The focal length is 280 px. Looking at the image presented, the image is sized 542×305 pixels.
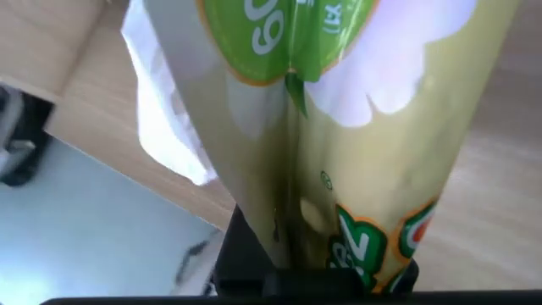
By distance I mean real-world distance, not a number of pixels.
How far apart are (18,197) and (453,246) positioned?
2059 mm

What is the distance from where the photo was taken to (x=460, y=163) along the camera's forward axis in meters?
0.33

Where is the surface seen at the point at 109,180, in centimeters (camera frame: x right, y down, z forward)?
(-81.5, 14.9, 140.5)

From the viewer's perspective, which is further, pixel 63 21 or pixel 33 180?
pixel 33 180

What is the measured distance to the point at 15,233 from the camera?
4.892ft

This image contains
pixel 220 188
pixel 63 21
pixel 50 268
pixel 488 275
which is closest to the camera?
pixel 488 275

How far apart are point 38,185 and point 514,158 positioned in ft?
6.57

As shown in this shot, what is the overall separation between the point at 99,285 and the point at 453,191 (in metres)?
1.50

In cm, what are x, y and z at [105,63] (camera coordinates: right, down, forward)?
(-34.4, -18.2, 57.8)

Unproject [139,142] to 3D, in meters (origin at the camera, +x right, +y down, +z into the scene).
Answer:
(-0.233, -0.014, 0.493)

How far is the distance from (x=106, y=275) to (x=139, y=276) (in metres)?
0.18

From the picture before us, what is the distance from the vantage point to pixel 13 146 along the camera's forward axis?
1418 millimetres

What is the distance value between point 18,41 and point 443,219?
2.553 ft

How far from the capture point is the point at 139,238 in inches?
50.16

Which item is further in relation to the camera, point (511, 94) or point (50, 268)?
point (50, 268)

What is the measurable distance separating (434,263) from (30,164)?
1923mm

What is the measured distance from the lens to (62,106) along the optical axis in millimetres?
592

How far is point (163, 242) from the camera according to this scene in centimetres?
123.5

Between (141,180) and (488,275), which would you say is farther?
(141,180)

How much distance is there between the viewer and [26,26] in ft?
1.75

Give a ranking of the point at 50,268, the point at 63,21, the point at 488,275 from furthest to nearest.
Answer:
the point at 50,268 → the point at 63,21 → the point at 488,275

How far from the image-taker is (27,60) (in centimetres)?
55.8

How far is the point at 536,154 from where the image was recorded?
31.0cm
